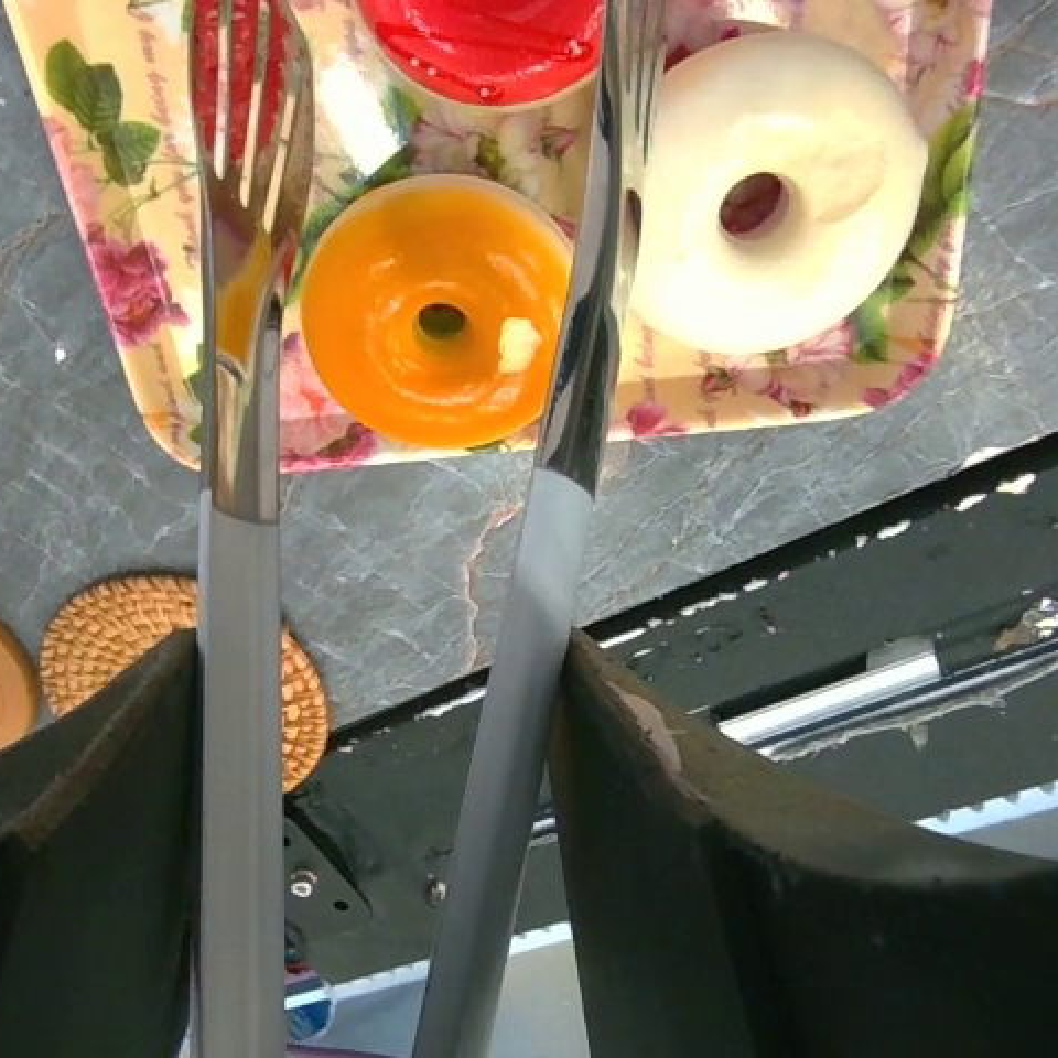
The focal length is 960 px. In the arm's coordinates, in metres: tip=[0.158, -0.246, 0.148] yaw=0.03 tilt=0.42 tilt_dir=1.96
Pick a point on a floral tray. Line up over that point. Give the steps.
Floral tray: pixel (102, 49)
Going straight down, the gripper lands at: (440, 411)
Offset right in the picture ≈ -0.090 m
Offset up in the picture ≈ 0.081 m
Picture right, in the arm's axes = (cos(yaw), sin(yaw)) = (cos(0.03), sin(0.03)) = (1.000, 0.030)
Picture up, in the arm's axes = (-sin(yaw), cos(yaw)) = (-0.030, 1.000)
Move = offset right × picture right + offset up × picture up = -0.090 × (1.000, 0.030) + 0.081 × (-0.030, 1.000) = (-0.092, 0.078) m
Target = tip + move = (0.158, -0.246) + (-0.092, 0.078) = (0.066, -0.168) m
Length of the move = √((-0.092)² + 0.078²) = 0.121 m
Lined up before the move (within 0.02 m)? 0.121 ≥ 0.02, so no
